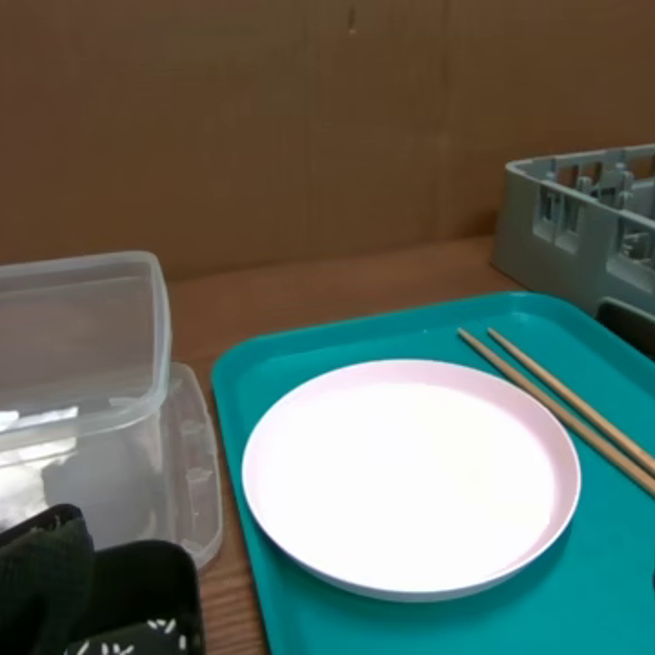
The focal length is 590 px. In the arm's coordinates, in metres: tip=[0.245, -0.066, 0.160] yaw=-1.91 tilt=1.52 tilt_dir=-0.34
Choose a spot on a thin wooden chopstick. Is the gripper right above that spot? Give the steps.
Thin wooden chopstick: at (643, 457)
Where the gripper would land: below the image
Offset right in the image: about 0.159 m
Offset up in the image: about 0.205 m
Image right, in the arm's axes = (cos(yaw), sin(yaw)) = (cos(-1.91), sin(-1.91)) = (-0.333, -0.943)
Image up, in the arm's axes = (-sin(yaw), cos(yaw)) = (0.943, -0.333)
Move = offset right * image right + offset up * image up = 0.159 * (-0.333, -0.943) + 0.205 * (0.943, -0.333) = (0.140, -0.218) m
New position = tip + move = (0.245, -0.066) + (0.140, -0.218) = (0.385, -0.284) m
Length of the move = sqrt(0.140^2 + (-0.218)^2) = 0.259 m
Lined up (within 0.02 m)? 0.259 >= 0.02, so no
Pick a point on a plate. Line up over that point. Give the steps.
Plate: at (413, 470)
Where the gripper would land: below the image
Offset right in the image: about 0.022 m
Offset up in the image: about 0.196 m
Image right, in the arm's axes = (cos(yaw), sin(yaw)) = (cos(-1.91), sin(-1.91)) = (-0.333, -0.943)
Image up, in the arm's axes = (-sin(yaw), cos(yaw)) = (0.943, -0.333)
Move = offset right * image right + offset up * image up = 0.022 * (-0.333, -0.943) + 0.196 * (0.943, -0.333) = (0.178, -0.086) m
New position = tip + move = (0.245, -0.066) + (0.178, -0.086) = (0.423, -0.152) m
Length of the move = sqrt(0.178^2 + (-0.086)^2) = 0.198 m
Lined up to begin with (within 0.02 m)? 0.198 >= 0.02, so no
